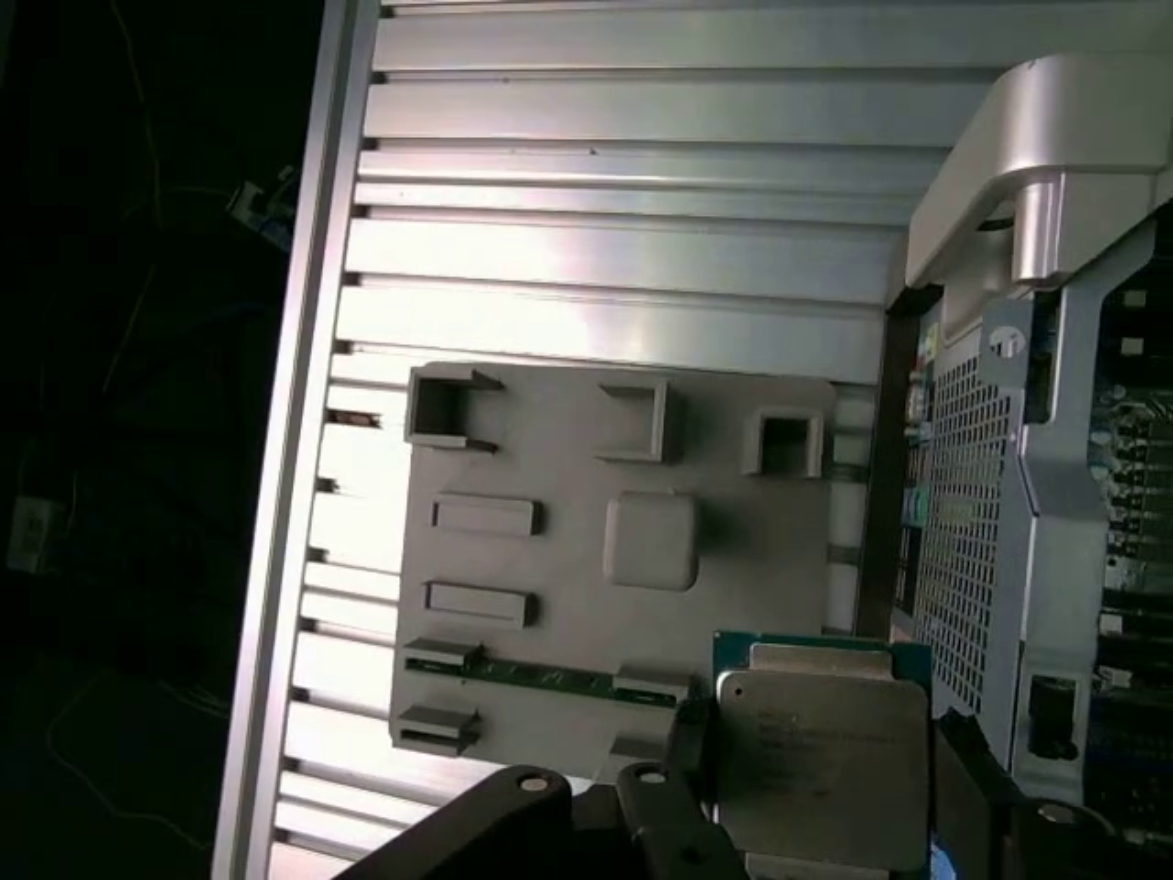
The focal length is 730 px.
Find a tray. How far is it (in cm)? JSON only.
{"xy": [625, 552], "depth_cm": 22.4}
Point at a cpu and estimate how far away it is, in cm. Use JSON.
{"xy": [820, 761], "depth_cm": 12.0}
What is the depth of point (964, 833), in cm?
9.9
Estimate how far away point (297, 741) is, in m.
0.38
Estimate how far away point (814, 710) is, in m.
0.12
